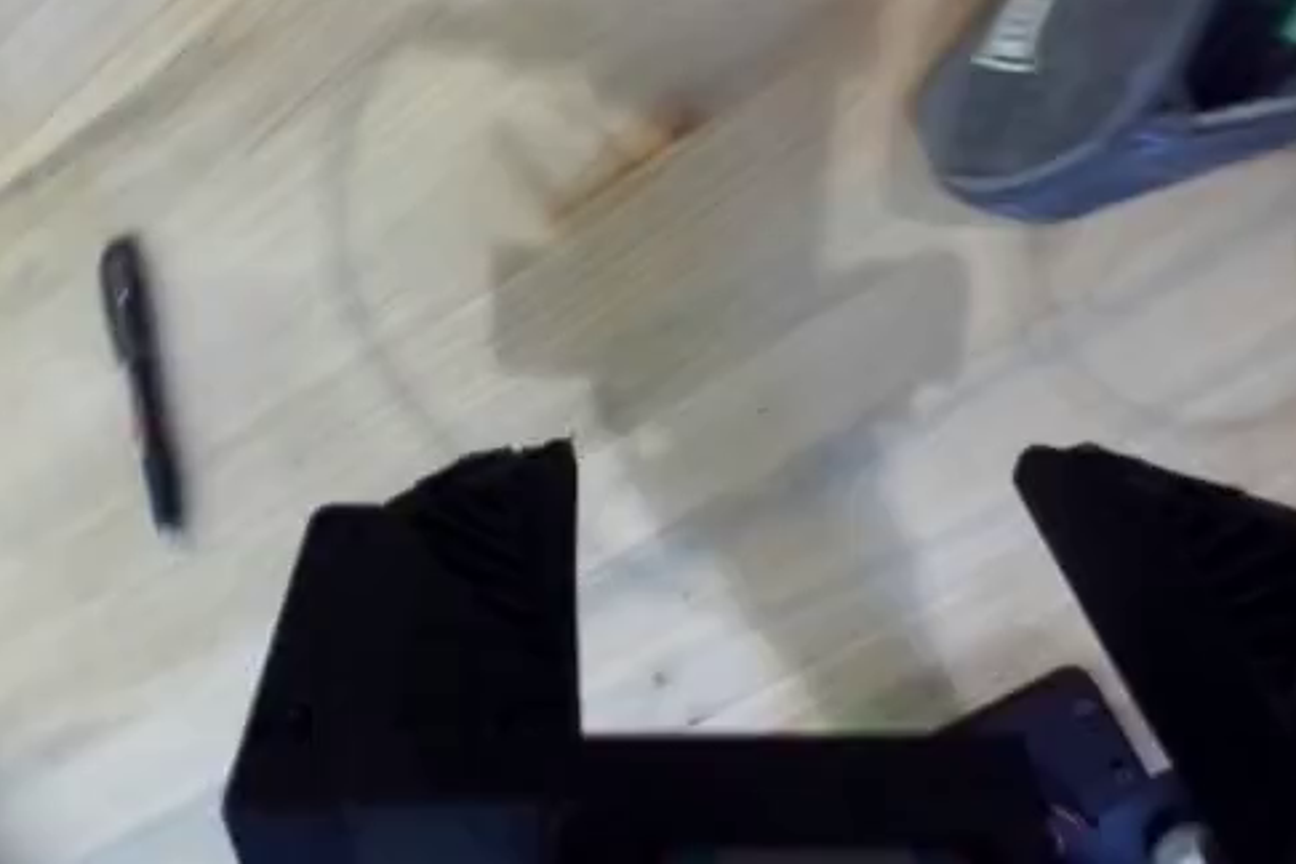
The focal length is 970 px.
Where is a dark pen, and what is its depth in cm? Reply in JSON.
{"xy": [137, 385], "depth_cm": 41.2}
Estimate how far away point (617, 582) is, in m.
0.434
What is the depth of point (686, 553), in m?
0.429
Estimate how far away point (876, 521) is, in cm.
42.1
